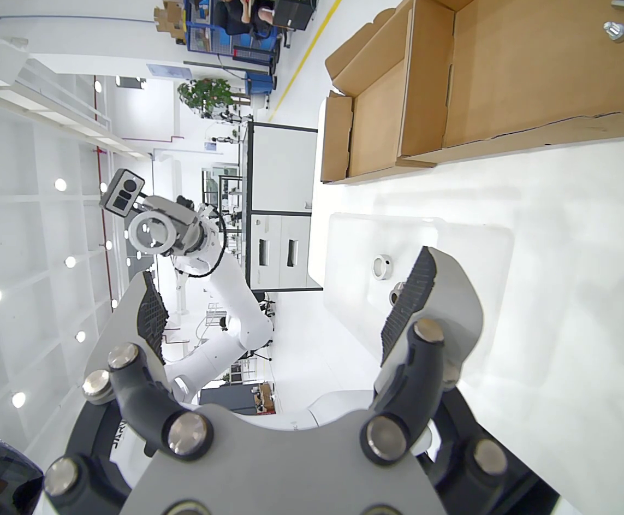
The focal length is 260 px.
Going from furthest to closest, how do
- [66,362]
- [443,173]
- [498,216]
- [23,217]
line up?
1. [66,362]
2. [23,217]
3. [443,173]
4. [498,216]

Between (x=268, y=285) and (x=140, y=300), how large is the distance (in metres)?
1.098

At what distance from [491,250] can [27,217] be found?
5.589m

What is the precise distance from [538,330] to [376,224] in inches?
12.99

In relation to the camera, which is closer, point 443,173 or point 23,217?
point 443,173

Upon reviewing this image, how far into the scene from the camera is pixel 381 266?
51.6 centimetres

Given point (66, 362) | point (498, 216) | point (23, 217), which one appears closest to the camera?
point (498, 216)

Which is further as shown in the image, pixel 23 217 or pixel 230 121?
pixel 230 121

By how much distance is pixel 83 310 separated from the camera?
15.401 ft

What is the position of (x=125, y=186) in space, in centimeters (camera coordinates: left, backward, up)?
(26.6, -34.4, 10.0)

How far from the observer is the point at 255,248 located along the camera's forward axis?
3.682 ft

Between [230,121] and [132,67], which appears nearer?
[132,67]

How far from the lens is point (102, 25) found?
3.094m

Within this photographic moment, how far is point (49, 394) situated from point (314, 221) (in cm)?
579.3

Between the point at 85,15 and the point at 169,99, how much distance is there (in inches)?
89.44

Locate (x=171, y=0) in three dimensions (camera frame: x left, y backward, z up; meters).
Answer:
(1.830, -3.065, 3.376)

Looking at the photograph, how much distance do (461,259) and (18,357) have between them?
556.6cm

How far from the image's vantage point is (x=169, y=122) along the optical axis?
5348 mm

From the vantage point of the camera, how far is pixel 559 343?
0.820 ft

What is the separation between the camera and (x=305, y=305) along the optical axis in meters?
3.305

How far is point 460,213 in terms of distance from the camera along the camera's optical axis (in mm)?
357

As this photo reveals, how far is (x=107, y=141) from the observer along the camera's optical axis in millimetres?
4643

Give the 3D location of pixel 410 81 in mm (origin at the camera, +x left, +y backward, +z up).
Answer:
(-132, -354, 238)
